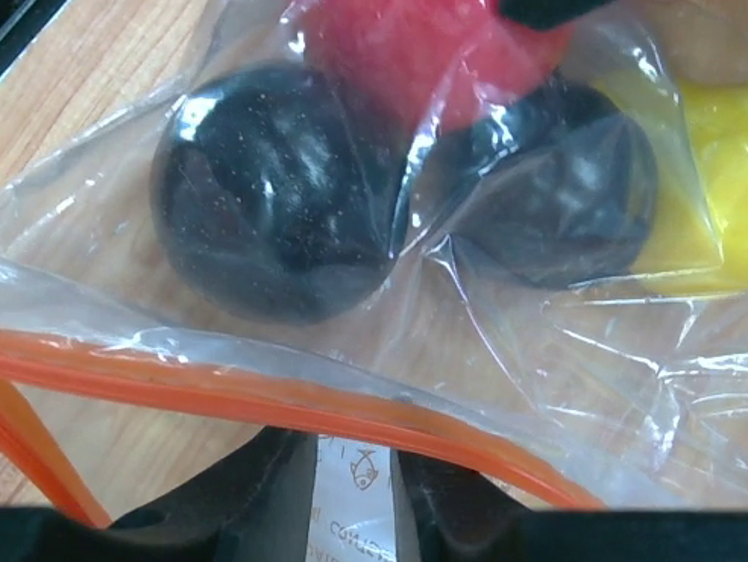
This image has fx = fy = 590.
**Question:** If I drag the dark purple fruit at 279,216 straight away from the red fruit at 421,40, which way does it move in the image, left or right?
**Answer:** Left.

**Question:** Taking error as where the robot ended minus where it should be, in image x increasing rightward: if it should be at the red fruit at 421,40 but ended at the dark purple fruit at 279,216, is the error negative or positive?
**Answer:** Negative.

